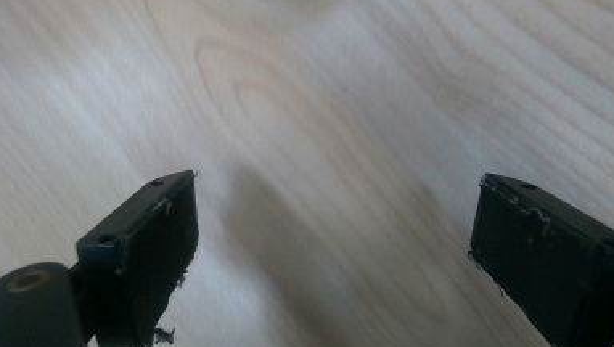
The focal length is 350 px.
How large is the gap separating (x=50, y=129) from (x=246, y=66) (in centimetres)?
7.4

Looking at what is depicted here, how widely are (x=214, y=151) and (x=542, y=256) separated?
0.315 ft

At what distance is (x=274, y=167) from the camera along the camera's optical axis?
118 millimetres

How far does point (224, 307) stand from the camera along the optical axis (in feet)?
0.38

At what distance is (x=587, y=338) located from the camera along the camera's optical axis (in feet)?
0.22

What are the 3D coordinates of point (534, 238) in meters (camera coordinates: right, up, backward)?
(0.048, -0.014, -0.074)

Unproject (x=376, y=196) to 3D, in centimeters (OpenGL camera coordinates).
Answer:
(2.3, -0.8, -11.6)

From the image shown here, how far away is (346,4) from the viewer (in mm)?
121

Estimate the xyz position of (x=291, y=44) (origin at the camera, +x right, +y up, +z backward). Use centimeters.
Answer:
(-0.5, 4.5, -12.0)

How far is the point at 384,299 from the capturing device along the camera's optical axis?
114mm

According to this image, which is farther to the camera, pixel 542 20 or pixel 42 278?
pixel 542 20

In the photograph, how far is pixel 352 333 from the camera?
113 mm

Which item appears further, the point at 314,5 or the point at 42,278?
the point at 314,5

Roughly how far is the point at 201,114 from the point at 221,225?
39 mm

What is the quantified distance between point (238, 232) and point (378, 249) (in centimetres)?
4.7

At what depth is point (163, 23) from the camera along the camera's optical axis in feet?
0.40

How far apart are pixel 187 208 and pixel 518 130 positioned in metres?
0.11

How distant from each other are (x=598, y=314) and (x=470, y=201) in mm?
53

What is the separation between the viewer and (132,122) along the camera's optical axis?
4.77 inches

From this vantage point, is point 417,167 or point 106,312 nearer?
point 106,312

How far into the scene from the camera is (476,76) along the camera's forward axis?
117 mm
